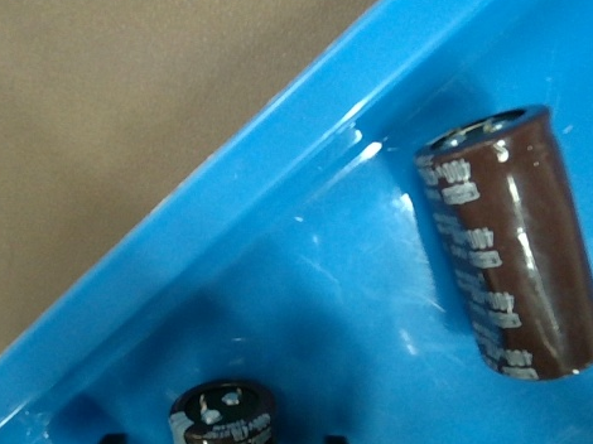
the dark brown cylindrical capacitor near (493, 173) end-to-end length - 65 mm.
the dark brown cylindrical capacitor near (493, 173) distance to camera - 103 mm.
